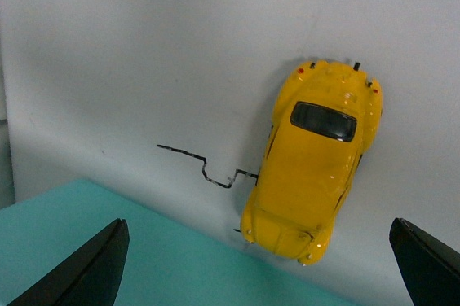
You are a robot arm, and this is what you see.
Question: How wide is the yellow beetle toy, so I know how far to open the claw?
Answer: 3.8 cm

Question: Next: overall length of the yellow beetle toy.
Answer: 9.5 cm

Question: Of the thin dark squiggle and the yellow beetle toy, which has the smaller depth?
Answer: the yellow beetle toy

